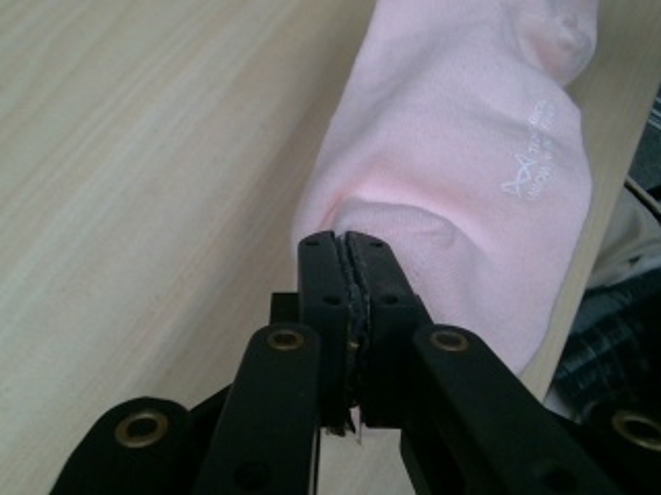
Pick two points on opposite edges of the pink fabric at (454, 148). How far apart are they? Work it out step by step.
Real size ≈ 7.2 cm
Edges: (340, 107), (590, 198)
Apparent size = sqrt((590 - 340)^2 + (198 - 107)^2) = 266 px
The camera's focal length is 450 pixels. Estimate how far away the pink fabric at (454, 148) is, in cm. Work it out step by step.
Distance = focal length * real size / apparent size = 450 * 7.2 / 266 = 12.2 cm
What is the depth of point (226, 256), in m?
0.185
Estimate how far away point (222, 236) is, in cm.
18.8
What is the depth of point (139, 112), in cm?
20.3
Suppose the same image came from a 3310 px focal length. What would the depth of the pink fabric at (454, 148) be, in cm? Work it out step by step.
Distance = focal length * real size / apparent size = 3310 * 7.2 / 266 = 89.6 cm
